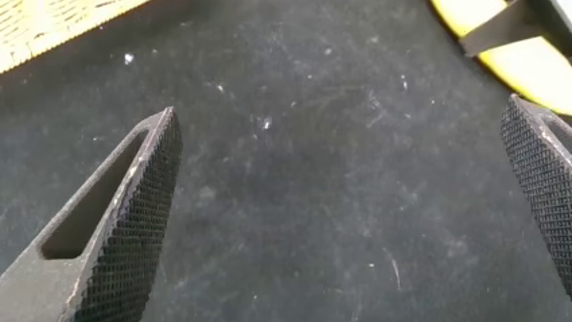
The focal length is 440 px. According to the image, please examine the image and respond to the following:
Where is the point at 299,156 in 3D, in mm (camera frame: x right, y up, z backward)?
(8, 3, -261)

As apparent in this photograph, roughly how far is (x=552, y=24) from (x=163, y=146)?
8.32 inches

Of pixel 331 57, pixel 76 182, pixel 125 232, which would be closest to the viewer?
pixel 125 232

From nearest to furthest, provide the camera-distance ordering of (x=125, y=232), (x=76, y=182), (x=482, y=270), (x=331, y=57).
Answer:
(x=125, y=232), (x=76, y=182), (x=482, y=270), (x=331, y=57)

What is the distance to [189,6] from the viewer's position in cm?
27.8

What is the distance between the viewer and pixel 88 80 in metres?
0.251

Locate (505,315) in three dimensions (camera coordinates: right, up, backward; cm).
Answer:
(12.8, -9.0, -25.3)

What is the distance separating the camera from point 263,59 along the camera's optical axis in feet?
0.907

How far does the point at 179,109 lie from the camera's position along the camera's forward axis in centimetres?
25.6

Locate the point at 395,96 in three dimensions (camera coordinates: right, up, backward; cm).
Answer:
(7.3, 4.3, -28.6)

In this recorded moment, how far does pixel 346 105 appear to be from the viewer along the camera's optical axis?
0.278 meters

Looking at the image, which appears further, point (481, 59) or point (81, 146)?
point (481, 59)

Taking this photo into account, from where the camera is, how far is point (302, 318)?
0.765 feet

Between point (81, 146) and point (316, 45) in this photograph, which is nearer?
point (81, 146)

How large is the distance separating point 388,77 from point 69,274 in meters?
0.252

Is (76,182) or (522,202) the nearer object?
(76,182)

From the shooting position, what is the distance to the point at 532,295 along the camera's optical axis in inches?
10.24

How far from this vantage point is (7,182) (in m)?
0.227

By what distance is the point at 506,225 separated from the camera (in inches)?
10.71

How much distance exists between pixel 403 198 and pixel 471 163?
0.057m

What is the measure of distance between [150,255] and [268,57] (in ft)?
0.654

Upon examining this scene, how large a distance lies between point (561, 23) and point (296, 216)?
172 mm

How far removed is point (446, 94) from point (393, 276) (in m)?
0.130
